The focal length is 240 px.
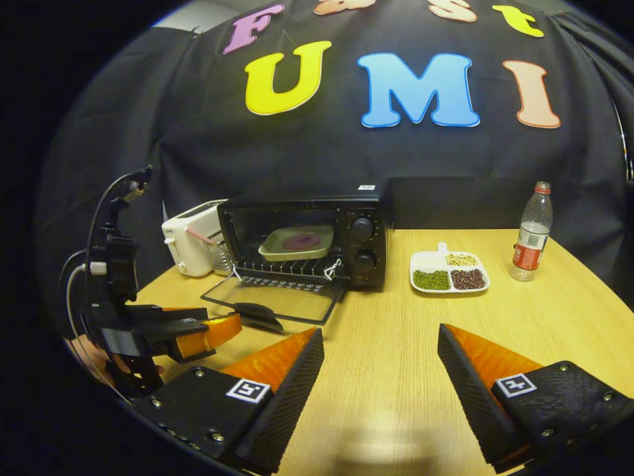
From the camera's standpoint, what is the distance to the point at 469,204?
0.515m

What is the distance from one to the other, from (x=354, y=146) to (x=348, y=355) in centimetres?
54.7

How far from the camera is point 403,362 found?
0.233m

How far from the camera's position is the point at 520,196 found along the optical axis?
17.49 inches

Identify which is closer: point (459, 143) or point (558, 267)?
point (558, 267)

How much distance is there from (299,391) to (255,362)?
2.9cm

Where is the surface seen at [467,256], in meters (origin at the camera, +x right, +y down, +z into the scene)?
(0.318, 0.046, 0.418)

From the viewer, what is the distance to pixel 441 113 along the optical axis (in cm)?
44.9

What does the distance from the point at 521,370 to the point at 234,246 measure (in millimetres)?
499

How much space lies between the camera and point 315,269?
403 millimetres

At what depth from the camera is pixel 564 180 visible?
357 mm

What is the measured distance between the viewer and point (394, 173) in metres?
0.561

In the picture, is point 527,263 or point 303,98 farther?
point 303,98

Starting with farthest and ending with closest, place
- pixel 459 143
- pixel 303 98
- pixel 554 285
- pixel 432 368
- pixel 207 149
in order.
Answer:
pixel 207 149, pixel 303 98, pixel 459 143, pixel 554 285, pixel 432 368

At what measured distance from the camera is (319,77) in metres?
0.523

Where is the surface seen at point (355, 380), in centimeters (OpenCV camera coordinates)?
(3.3, 19.2, 22.4)

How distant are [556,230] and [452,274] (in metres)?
0.486

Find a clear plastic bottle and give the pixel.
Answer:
[532, 234]
